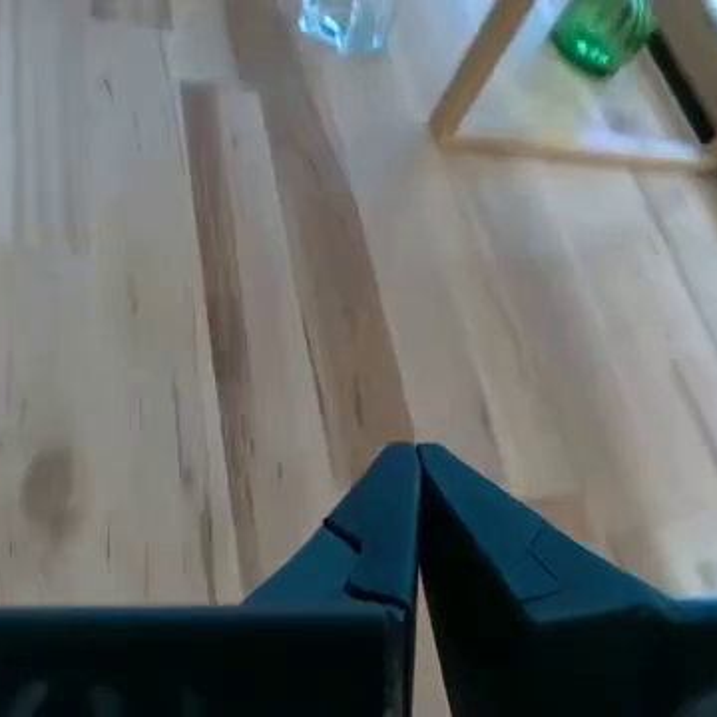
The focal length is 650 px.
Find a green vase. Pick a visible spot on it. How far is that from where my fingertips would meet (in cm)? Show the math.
Where the fingertips would meet: at (425, 469), depth ≈ 10.9 cm
Green vase: at (600, 32), depth ≈ 49.0 cm
Forward = object depth - fingertip depth = 49.0 - 10.9 = 38.1 cm
Right of the fingertips ≈ 17.1 cm
Down from the fingertips ≈ -26.8 cm
Straight-line distance = √(forward² + right² + down²) = √(38.1² + 17.1² + (-26.8)²) = 49.6 cm
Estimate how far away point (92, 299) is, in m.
0.275
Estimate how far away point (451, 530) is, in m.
0.082
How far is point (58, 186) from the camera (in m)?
0.293
